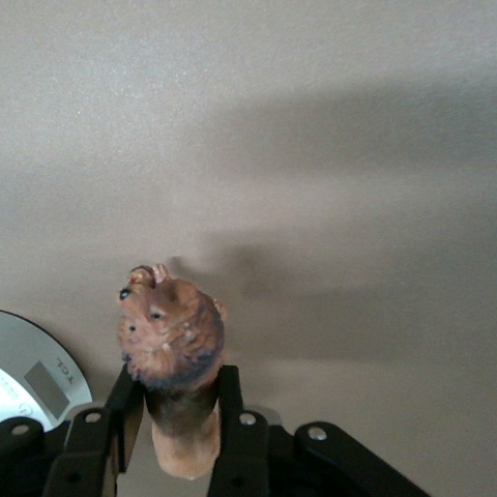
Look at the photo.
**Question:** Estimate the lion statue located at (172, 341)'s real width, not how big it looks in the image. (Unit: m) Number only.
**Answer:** 0.031

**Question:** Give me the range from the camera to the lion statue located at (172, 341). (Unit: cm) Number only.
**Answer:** 12.7

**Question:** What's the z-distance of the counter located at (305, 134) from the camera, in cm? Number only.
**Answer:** 16.5

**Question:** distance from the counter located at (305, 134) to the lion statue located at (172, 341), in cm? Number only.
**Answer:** 10.0

